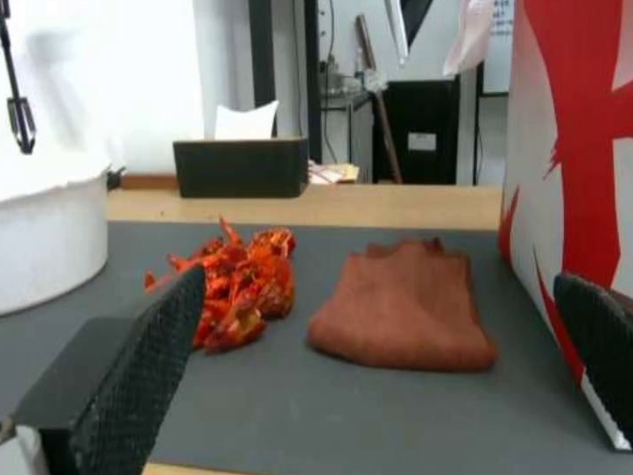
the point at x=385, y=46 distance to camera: 270.5 cm
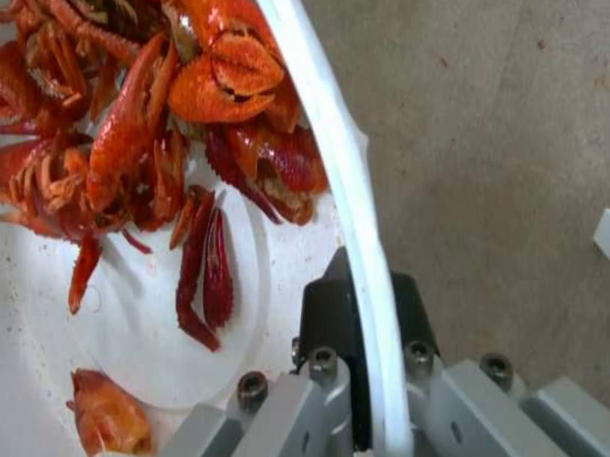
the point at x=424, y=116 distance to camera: 66.3 cm
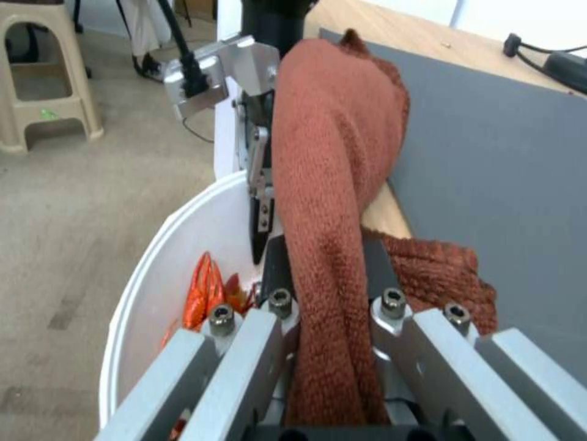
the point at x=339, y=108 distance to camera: 11.8 cm
